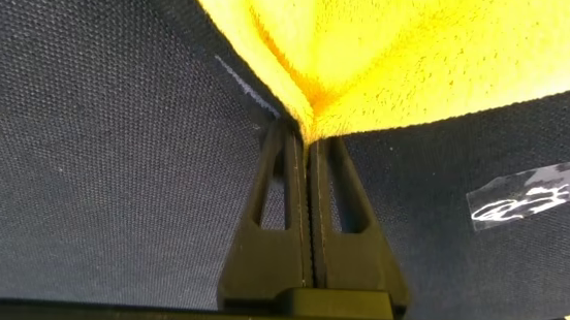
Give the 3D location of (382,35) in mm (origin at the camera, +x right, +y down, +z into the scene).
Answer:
(33, -42, 113)

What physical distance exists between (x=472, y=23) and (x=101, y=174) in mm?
156

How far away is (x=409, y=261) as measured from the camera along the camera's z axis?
189 mm

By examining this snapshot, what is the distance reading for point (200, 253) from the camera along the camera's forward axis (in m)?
0.183

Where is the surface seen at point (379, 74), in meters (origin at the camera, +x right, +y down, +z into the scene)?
(0.033, -0.030, 0.120)

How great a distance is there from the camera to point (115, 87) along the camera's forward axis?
0.119 m

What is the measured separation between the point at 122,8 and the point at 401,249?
6.65 inches

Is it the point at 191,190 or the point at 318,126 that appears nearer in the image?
the point at 318,126

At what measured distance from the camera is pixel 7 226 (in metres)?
0.166

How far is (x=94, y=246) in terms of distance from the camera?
177 mm

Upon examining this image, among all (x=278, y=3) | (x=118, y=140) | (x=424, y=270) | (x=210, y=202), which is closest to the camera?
(x=278, y=3)

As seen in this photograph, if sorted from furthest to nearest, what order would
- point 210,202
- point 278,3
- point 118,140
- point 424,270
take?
point 424,270 > point 210,202 > point 118,140 > point 278,3

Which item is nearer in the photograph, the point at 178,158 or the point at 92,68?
the point at 92,68

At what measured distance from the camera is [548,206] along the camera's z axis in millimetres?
163

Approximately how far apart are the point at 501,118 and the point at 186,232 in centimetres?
15.1

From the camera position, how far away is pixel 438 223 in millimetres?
169

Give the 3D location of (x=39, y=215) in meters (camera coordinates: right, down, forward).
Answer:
(-0.124, 0.028, 0.161)

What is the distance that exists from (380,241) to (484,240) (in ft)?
0.389

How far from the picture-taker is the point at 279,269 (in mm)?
83

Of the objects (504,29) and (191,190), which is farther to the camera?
(191,190)

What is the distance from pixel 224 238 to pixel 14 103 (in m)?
0.109

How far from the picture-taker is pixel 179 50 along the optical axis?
0.112 m

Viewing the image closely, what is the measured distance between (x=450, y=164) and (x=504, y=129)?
24mm
